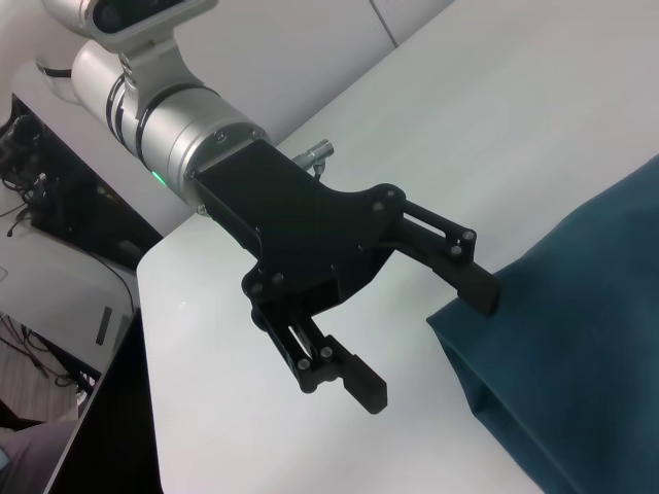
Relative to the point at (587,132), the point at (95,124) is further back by 24.0 cm.
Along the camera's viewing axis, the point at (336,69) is 80.6 cm out.
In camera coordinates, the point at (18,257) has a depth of 158.0 cm.
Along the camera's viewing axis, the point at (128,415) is 65.9 cm out.
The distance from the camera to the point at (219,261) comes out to 68.1 cm.
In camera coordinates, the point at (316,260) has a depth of 26.9 cm.
